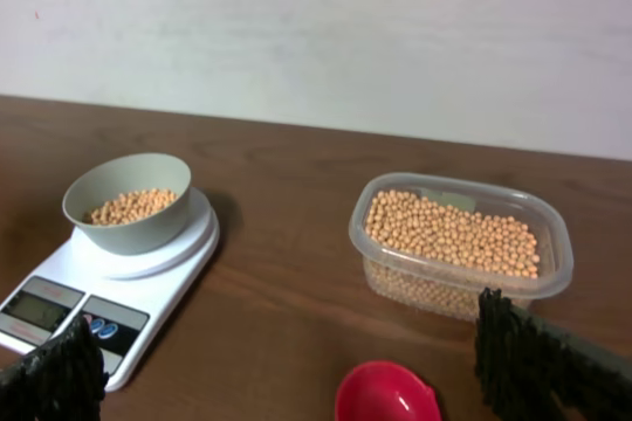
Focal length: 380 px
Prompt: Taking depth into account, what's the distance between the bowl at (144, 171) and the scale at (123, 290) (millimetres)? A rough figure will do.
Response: 135

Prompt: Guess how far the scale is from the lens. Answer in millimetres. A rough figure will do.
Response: 341

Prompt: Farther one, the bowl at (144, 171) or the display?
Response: bowl

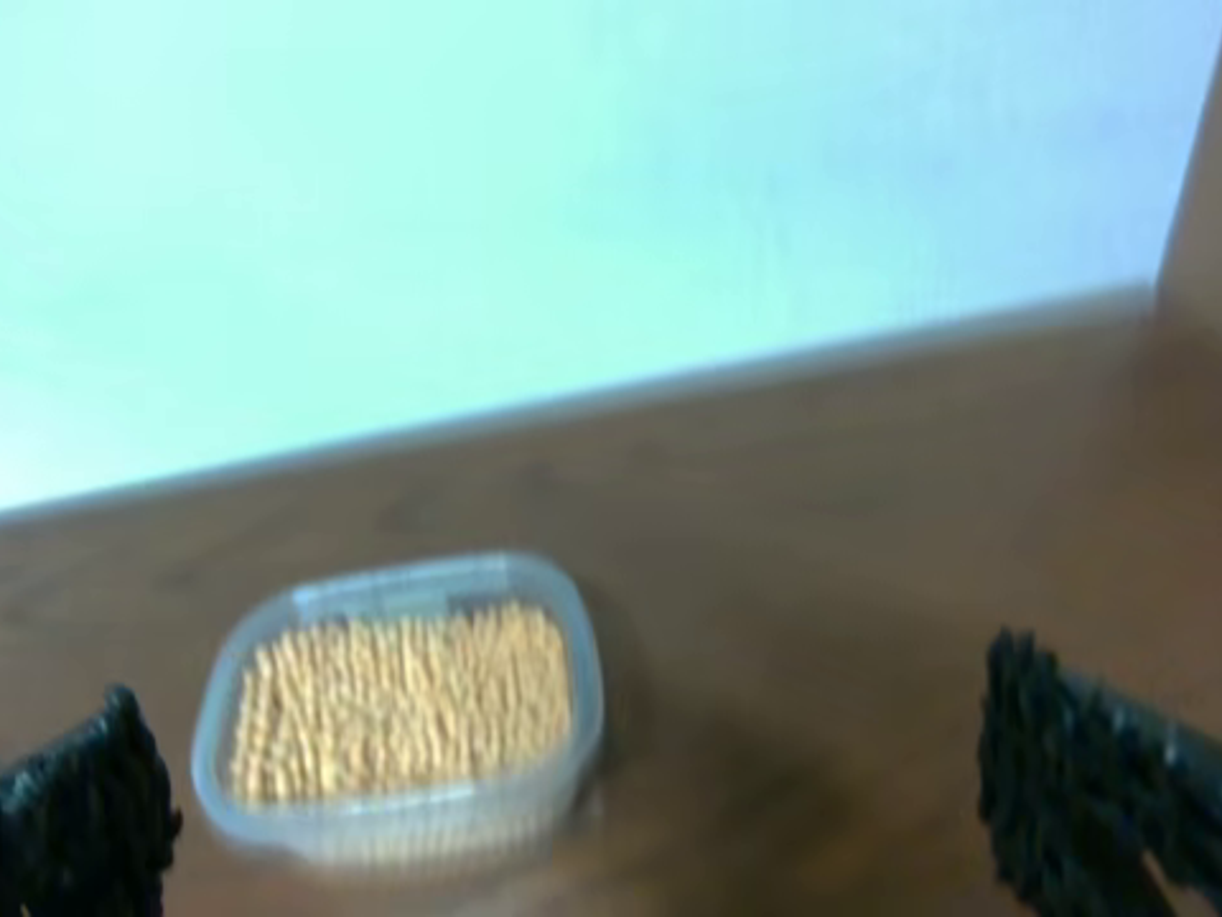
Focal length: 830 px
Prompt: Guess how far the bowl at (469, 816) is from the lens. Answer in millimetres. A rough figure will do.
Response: 288

